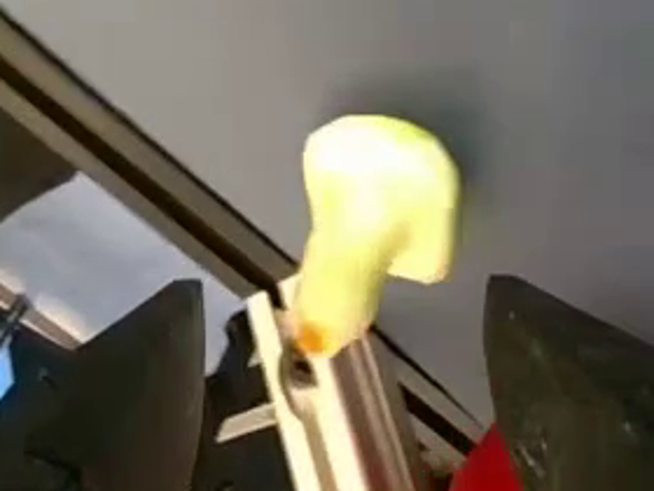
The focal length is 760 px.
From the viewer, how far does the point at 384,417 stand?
0.144 meters

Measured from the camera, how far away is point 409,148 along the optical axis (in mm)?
115

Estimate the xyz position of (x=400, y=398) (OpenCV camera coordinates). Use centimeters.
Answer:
(1.4, 2.9, 15.0)

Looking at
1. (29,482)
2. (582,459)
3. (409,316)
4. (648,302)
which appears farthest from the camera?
(409,316)

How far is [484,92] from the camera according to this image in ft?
0.375

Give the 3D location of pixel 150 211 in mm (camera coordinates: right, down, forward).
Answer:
(-35, -7, 148)

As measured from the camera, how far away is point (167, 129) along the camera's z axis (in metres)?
0.138

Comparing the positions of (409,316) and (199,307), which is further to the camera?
(409,316)

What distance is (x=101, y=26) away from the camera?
0.125m

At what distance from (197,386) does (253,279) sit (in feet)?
0.232

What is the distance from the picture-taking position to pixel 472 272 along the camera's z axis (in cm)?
14.5

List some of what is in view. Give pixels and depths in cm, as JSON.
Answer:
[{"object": "metal rail", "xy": [122, 181], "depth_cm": 14.3}]

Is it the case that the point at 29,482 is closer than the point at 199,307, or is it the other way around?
the point at 29,482

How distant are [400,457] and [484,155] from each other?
0.058 meters

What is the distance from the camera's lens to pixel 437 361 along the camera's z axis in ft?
0.555

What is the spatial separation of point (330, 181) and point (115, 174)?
47 millimetres

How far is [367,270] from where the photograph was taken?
0.399 feet

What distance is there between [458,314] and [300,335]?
39 millimetres
